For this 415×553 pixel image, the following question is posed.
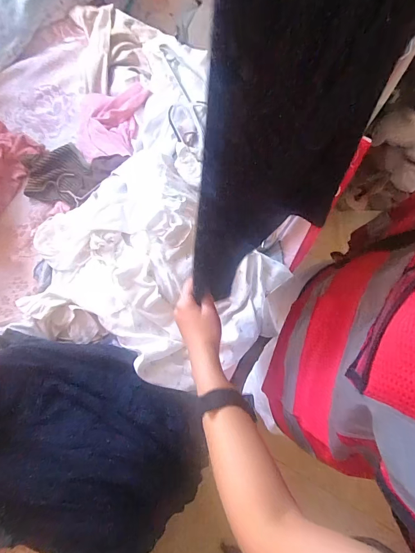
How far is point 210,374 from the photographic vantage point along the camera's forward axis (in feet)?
1.39

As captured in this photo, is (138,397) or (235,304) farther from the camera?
(235,304)

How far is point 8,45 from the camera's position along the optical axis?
105.9 centimetres

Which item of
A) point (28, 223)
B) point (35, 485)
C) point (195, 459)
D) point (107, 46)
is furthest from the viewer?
point (107, 46)

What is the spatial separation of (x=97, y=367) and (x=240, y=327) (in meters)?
0.38

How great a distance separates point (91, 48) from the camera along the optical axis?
1.10 metres

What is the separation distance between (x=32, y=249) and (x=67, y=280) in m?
0.15

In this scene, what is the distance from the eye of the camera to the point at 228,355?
877 millimetres

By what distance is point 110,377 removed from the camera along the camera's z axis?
0.82 meters

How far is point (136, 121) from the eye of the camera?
1.05 metres

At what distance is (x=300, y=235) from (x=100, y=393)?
0.67 meters

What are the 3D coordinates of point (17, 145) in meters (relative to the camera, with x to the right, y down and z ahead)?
(-0.525, -0.355, 0.972)

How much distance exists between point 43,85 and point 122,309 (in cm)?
75.3

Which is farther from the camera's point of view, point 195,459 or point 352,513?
point 195,459

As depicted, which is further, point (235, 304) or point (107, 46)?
point (107, 46)

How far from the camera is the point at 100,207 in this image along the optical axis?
886 millimetres

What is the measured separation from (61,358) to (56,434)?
0.18m

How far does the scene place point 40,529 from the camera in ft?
2.44

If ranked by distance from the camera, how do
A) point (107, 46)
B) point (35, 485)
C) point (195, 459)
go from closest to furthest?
point (35, 485) → point (195, 459) → point (107, 46)

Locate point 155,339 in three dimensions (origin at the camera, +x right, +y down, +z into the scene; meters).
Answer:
(-0.132, 0.164, 0.852)

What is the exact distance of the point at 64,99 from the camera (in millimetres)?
1085

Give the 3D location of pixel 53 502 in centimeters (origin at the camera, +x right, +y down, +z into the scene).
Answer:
(-35.7, 52.4, 74.5)

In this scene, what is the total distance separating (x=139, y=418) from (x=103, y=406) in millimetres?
90
